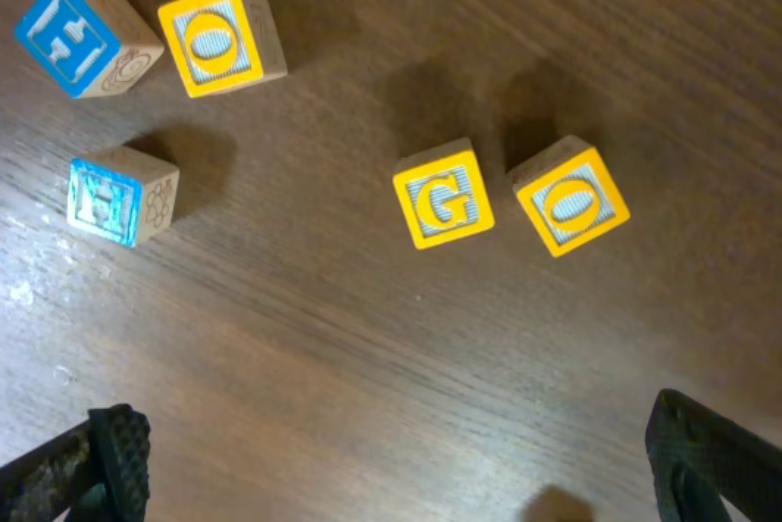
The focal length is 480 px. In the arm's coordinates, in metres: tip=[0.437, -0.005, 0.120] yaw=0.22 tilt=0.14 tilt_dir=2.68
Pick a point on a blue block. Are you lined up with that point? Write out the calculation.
Blue block: pixel (63, 33)
Going straight down, the gripper lands at: (413, 234)
Offset right in the picture ~ -0.124 m
Offset up in the picture ~ 0.079 m
Picture right, in the arm's axes = (cos(yaw), sin(yaw)) = (cos(0.22), sin(0.22)) = (0.976, 0.218)
Picture up, in the arm's axes = (-sin(yaw), cos(yaw)) = (-0.218, 0.976)
Move = offset right * picture right + offset up * picture up = -0.124 * (0.976, 0.218) + 0.079 * (-0.218, 0.976) = (-0.138, 0.050) m
Target = tip + move = (0.437, -0.005) + (-0.138, 0.050) = (0.299, 0.045) m
Length of the move = sqrt((-0.138)**2 + 0.050**2) = 0.147 m
Lined up (within 0.02 m)? 0.147 >= 0.02, so no
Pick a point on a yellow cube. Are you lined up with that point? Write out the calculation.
Yellow cube: pixel (438, 180)
Going straight down, the gripper lands at: (413, 234)
Offset right in the picture ~ 0.010 m
Offset up in the picture ~ 0.031 m
Picture right, in the arm's axes = (cos(yaw), sin(yaw)) = (cos(0.22), sin(0.22)) = (0.976, 0.218)
Picture up, in the arm's axes = (-sin(yaw), cos(yaw)) = (-0.218, 0.976)
Move = offset right * picture right + offset up * picture up = 0.010 * (0.976, 0.218) + 0.031 * (-0.218, 0.976) = (0.003, 0.032) m
Target = tip + move = (0.437, -0.005) + (0.003, 0.032) = (0.440, 0.027) m
Length of the move = sqrt(0.003**2 + 0.032**2) = 0.032 m
Lined up (within 0.02 m)? 0.032 >= 0.02, so no
